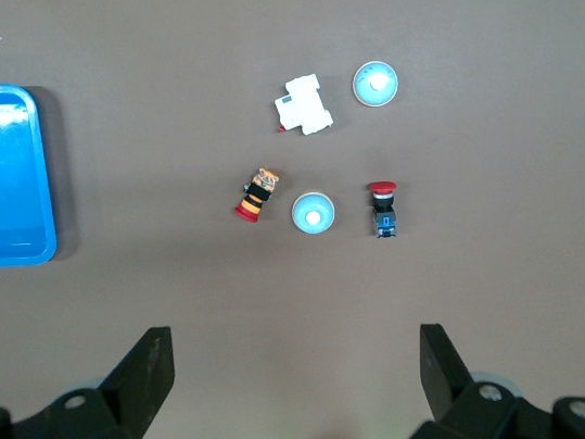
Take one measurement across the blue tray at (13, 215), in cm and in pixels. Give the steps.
True size ≈ 26.2 cm
Edge pixels: (15, 86), (15, 265)
Apparent size = 265 - 86 = 179 px
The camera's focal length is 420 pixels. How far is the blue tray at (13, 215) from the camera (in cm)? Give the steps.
Distance from the camera = focal length · true size / apparent size = 420 · 26.2 / 179 = 61.5 cm
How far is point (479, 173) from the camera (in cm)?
63.7
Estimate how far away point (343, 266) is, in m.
0.658
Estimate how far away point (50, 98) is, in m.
0.611
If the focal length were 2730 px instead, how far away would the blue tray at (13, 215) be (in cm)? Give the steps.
Distance from the camera = focal length · true size / apparent size = 2730 · 26.2 / 179 = 399.6 cm
